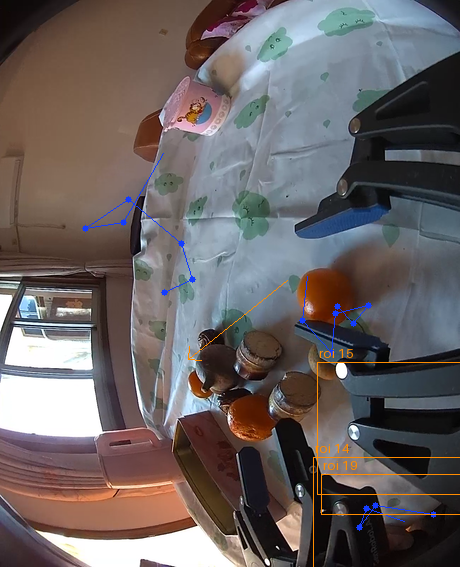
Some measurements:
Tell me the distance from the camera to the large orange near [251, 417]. 14.9 cm
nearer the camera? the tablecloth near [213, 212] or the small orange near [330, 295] the small orange
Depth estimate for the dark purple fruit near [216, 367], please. 18.6 cm
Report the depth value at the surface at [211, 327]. 26.3 cm
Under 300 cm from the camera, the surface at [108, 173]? yes
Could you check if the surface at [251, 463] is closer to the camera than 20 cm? yes
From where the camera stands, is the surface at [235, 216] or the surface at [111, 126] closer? the surface at [235, 216]
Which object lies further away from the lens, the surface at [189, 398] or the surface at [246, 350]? the surface at [189, 398]
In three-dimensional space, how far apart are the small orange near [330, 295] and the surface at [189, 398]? 31.5 cm
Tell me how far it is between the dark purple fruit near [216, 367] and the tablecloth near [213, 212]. 18.7 cm
